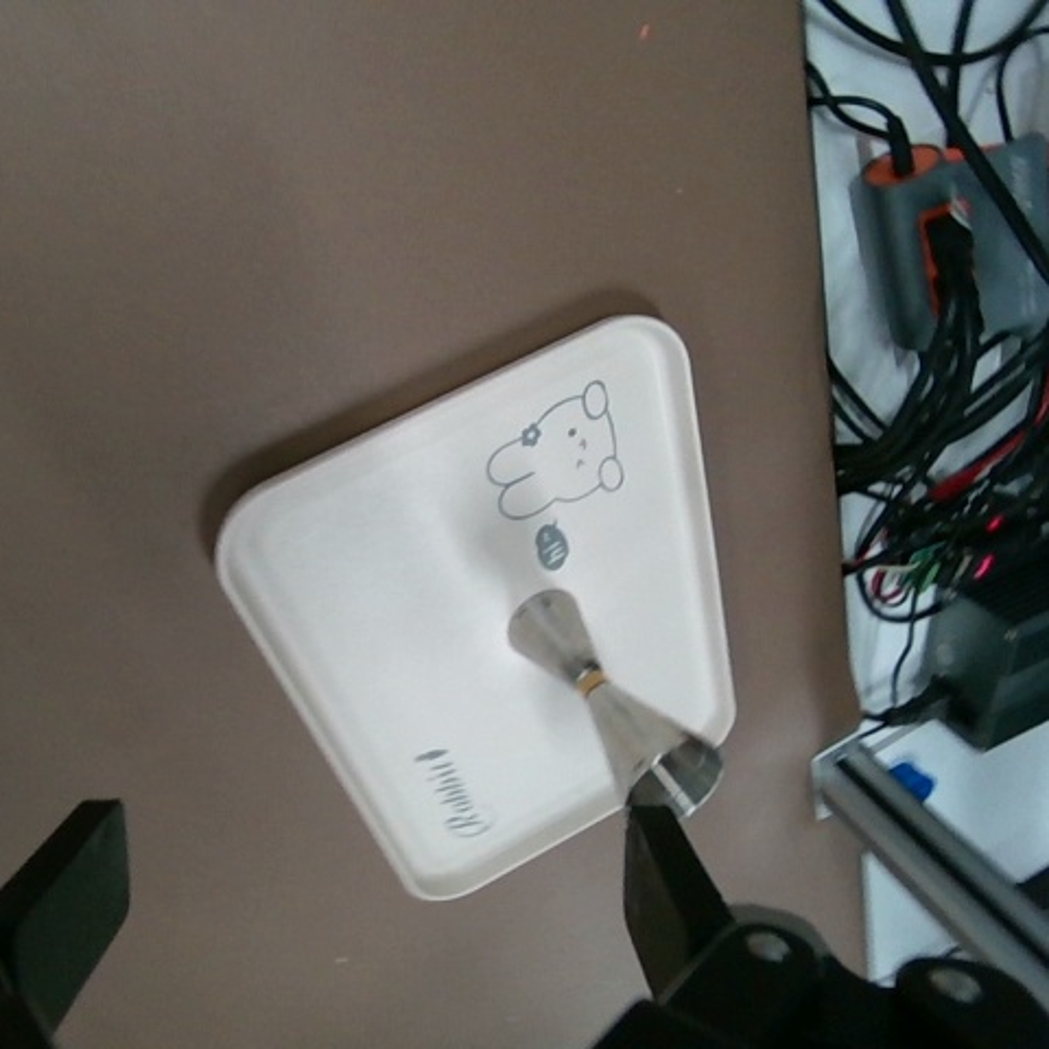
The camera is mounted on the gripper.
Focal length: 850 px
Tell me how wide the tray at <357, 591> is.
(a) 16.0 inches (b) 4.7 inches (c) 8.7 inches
c
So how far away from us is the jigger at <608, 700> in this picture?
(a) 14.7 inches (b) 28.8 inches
a
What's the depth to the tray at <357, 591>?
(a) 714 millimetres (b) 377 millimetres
b
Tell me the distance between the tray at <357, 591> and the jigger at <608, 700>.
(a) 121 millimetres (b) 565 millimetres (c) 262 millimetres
a
